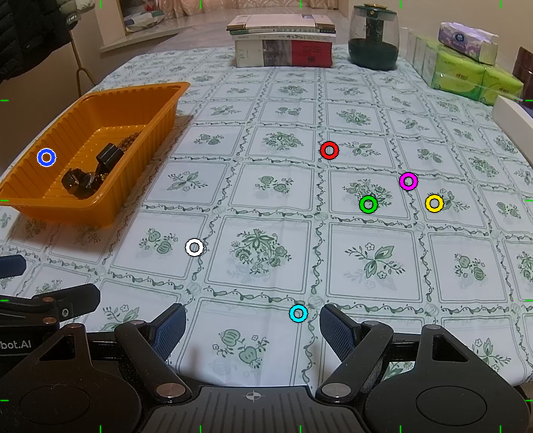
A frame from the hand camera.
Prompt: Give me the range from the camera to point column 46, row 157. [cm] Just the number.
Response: 31.9

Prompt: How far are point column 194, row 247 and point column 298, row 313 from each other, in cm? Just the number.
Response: 11.2

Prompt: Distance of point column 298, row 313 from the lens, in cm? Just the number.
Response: 20.4

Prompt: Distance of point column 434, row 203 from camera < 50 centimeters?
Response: yes

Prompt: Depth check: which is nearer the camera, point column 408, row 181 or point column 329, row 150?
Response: point column 408, row 181

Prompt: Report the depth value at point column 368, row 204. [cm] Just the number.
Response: 27.4

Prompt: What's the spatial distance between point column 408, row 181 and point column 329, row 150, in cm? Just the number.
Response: 10.6

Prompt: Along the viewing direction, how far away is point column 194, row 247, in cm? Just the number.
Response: 25.1

